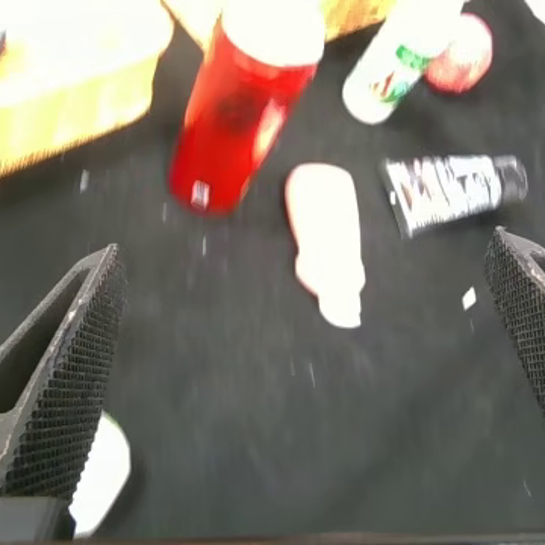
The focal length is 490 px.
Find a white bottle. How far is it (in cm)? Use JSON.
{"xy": [415, 35], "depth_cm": 38.1}
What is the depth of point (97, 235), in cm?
31.1
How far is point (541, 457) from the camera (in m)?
0.36
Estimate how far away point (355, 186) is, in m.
0.41
